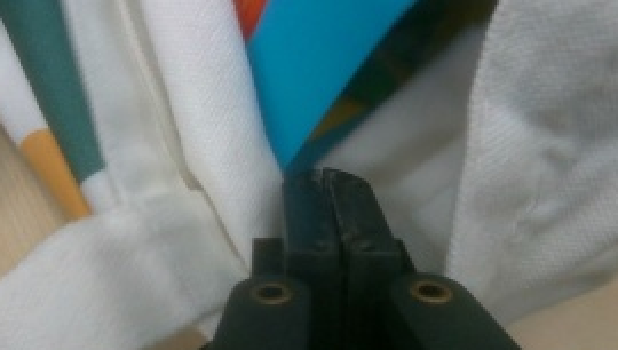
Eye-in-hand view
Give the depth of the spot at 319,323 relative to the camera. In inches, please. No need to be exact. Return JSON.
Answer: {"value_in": 3}
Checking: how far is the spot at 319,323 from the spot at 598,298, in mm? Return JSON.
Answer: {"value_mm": 121}
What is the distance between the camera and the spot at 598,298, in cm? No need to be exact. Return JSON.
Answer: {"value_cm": 16}
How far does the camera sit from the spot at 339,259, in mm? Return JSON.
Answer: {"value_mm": 80}
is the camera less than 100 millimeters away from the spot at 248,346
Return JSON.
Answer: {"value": true}
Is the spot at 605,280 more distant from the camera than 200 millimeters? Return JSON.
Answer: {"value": false}
